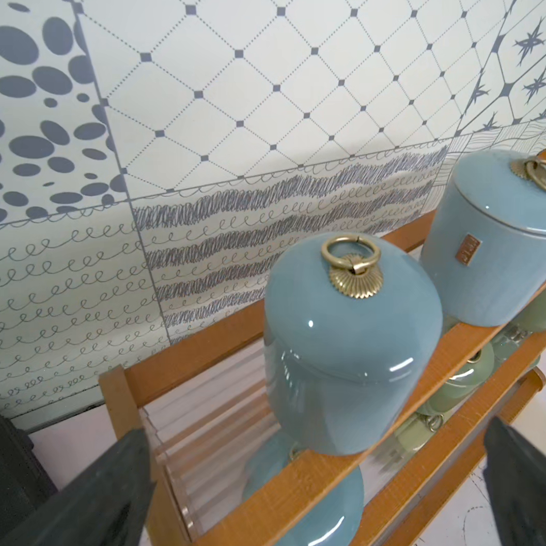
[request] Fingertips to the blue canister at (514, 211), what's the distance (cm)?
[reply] 15.5 cm
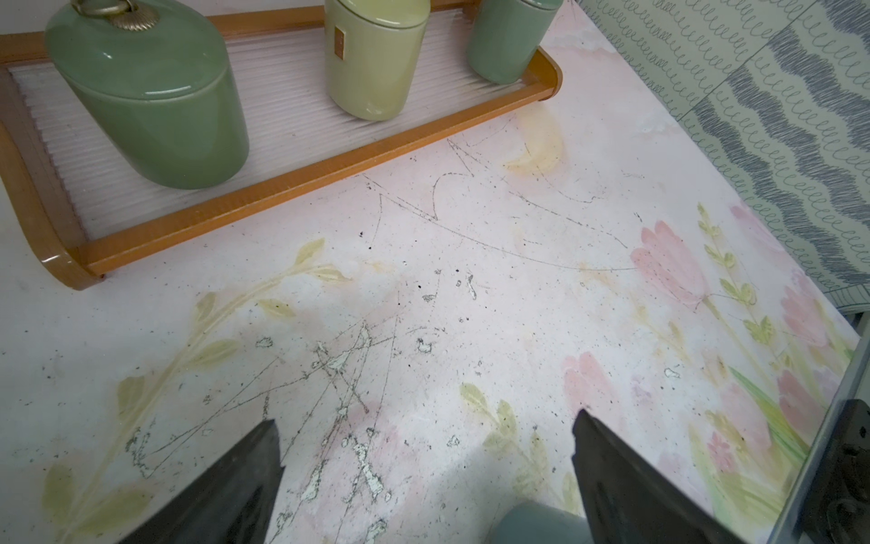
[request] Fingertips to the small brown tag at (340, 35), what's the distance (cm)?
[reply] 25.8 cm
